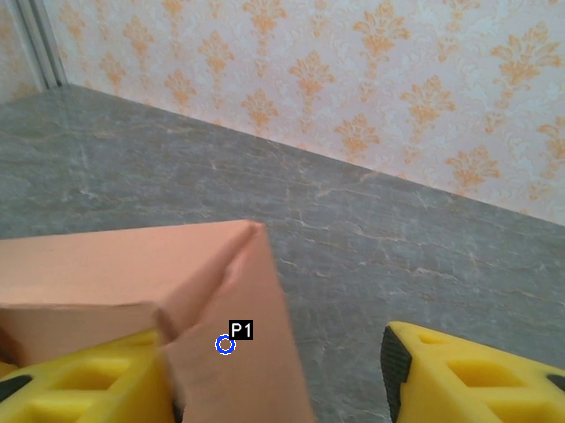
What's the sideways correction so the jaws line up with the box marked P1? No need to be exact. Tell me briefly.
Looks like 12 mm to the left.

